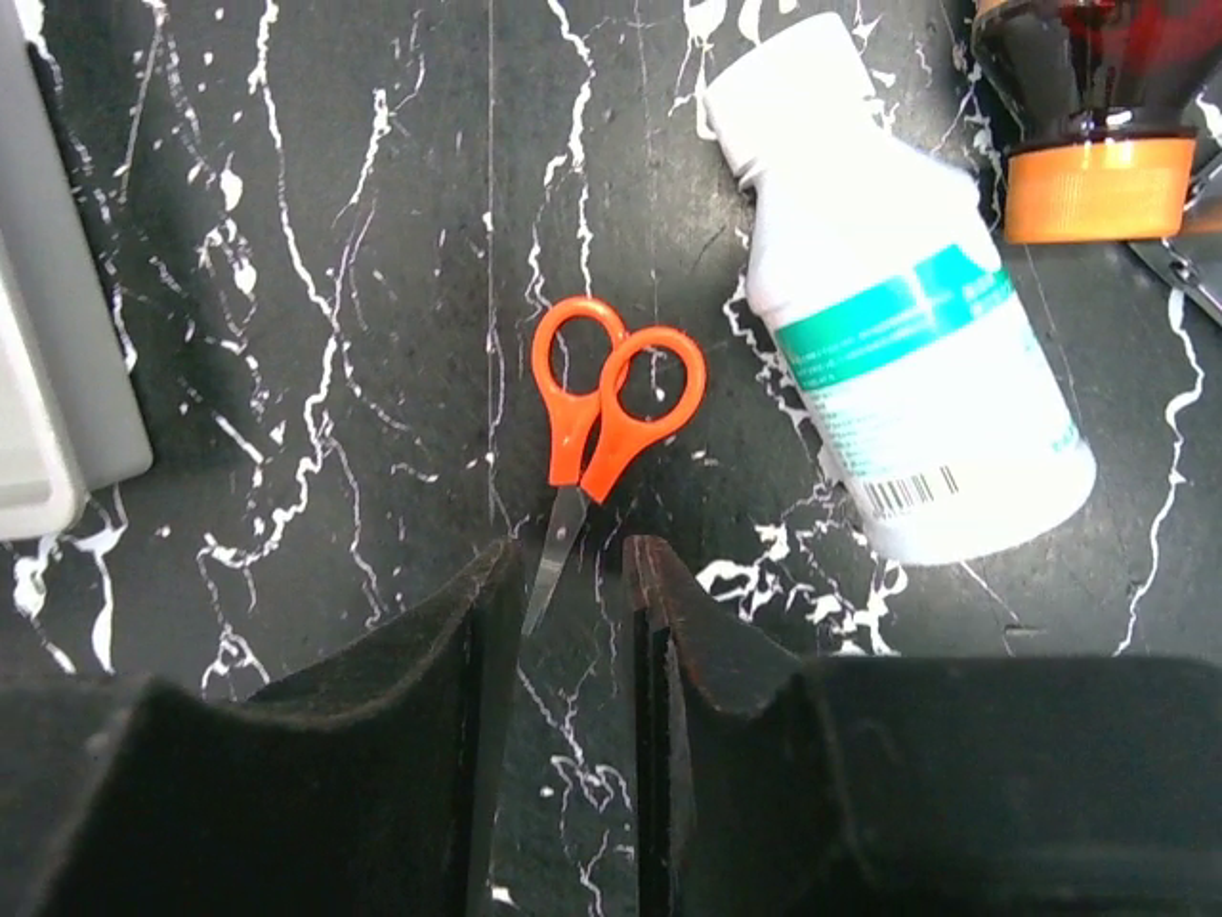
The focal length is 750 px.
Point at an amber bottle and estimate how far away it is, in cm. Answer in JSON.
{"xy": [1079, 96], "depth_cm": 12.6}
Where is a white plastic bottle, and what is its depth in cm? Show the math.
Position in the image: (907, 363)
Edges: (776, 341), (996, 245)
Size in the image = sqrt((996 - 776)^2 + (341 - 245)^2) = 240 px
True size: about 4.1 cm
Depth = focal length * true size / size in the image = 750 * 4.1 / 240 = 12.8 cm
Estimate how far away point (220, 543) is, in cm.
21.8
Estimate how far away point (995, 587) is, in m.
0.181
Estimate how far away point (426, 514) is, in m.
0.204
